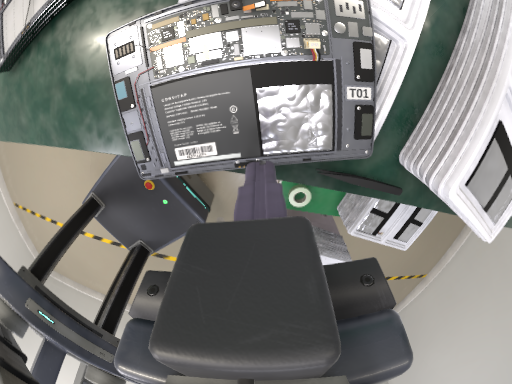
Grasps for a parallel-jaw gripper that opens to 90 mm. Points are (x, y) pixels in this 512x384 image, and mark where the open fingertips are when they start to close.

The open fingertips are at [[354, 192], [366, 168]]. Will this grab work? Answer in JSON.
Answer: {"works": true}

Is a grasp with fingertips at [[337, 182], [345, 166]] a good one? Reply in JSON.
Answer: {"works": true}

